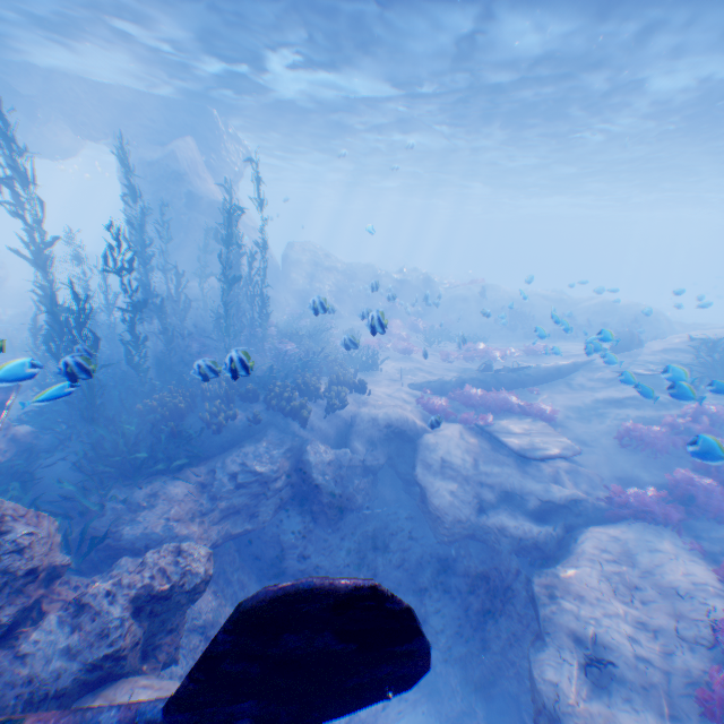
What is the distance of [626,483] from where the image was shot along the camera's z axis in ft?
33.8

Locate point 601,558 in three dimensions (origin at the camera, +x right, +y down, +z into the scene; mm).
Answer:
(5468, 4486, 8273)

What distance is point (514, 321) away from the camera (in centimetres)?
2545

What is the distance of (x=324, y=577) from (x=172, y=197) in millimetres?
22244

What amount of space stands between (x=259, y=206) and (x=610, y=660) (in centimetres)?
1591

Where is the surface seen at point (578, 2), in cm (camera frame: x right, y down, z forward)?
(626, -1039, 1047)

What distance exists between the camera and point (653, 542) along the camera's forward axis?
844 centimetres

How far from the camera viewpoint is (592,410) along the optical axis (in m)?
13.0

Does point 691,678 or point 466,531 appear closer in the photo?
point 691,678

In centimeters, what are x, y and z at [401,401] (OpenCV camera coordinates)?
(148, 148, 1370)

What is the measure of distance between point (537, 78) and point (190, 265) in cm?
1954

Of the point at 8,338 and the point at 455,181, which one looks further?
the point at 455,181

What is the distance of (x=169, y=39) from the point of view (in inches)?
552

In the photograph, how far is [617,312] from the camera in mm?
22781

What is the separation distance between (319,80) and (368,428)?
16.2 m

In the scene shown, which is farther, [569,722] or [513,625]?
[513,625]

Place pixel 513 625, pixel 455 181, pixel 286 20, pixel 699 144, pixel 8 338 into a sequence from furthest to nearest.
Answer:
pixel 455 181 > pixel 699 144 > pixel 8 338 > pixel 286 20 > pixel 513 625

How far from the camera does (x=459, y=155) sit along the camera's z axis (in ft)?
93.5

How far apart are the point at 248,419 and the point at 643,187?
4429 cm

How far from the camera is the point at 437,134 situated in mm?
23469

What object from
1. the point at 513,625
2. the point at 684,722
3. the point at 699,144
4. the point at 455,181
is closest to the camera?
the point at 684,722

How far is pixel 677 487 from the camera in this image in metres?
9.26

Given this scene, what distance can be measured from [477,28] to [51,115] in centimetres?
2185
